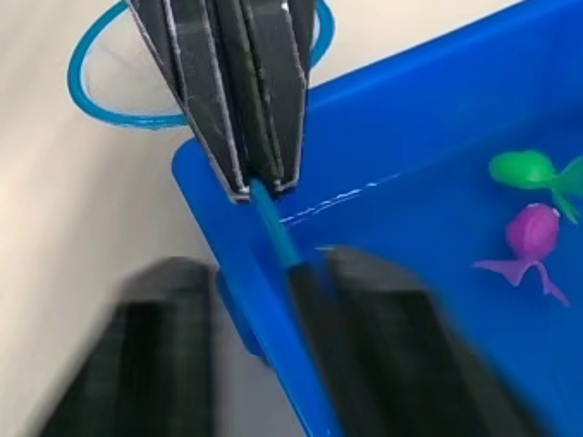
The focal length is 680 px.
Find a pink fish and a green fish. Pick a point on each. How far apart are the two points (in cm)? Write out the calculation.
Pink fish: pixel (533, 233), depth: about 23.9 cm
Green fish: pixel (521, 169), depth: about 26.1 cm
Difference across the image: about 2.5 cm
Depth difference = 26.1 - 23.9 = 2.2 cm
Straight-line distance = sqrt(difference across the image^2 + depth difference^2) = sqrt(2.5^2 + 2.2^2) = 3.3 cm
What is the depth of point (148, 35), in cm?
11.4
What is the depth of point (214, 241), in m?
0.20
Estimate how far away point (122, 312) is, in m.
0.08
